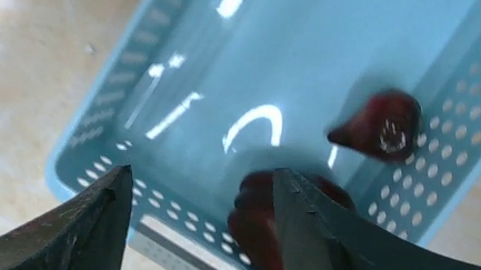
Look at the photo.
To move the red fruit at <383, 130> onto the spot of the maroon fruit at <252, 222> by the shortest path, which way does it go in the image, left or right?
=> left
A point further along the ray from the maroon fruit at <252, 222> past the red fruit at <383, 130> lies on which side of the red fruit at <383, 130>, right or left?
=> right
